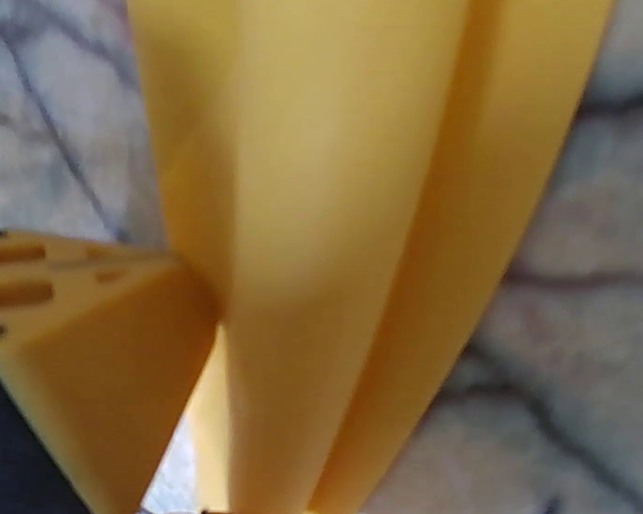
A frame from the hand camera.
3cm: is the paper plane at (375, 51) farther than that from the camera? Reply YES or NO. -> YES
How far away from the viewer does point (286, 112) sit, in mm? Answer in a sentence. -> The z-distance from the camera to point (286, 112) is 77mm.
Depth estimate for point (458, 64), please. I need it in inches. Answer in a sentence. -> The distance between the lens and point (458, 64) is 2.6in.
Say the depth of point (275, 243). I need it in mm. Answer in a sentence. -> Relative to the camera, point (275, 243) sits at a depth of 84mm.
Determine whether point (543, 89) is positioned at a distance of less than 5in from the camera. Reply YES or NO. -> YES
